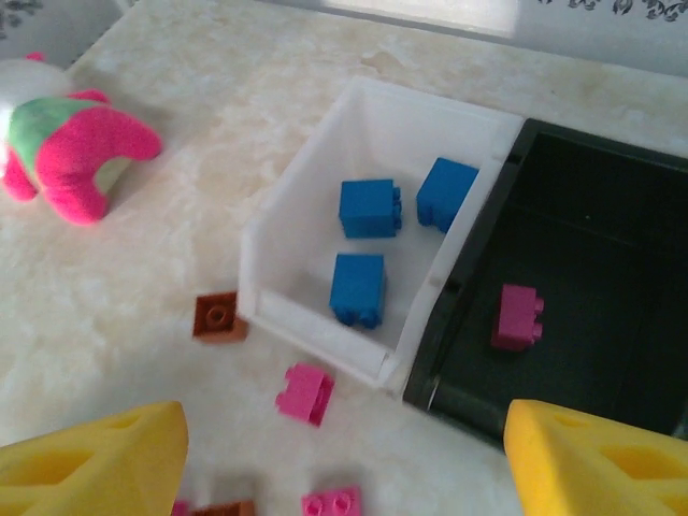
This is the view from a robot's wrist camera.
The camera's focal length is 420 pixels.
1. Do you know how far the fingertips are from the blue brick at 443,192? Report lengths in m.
0.229m
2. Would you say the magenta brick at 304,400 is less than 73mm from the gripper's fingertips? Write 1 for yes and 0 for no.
0
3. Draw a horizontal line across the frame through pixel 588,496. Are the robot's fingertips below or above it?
above
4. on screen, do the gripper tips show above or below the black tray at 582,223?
below
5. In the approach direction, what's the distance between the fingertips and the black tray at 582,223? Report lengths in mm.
210mm
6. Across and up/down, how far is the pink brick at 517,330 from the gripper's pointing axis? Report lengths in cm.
10.0cm right, then 6.9cm down
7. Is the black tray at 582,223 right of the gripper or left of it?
right
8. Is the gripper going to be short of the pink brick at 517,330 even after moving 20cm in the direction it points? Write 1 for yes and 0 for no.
0
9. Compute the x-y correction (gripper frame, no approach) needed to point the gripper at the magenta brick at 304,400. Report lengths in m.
0.023m left, then 0.109m down
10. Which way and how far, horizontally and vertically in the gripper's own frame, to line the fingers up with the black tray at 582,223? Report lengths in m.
0.168m right, then 0.031m down
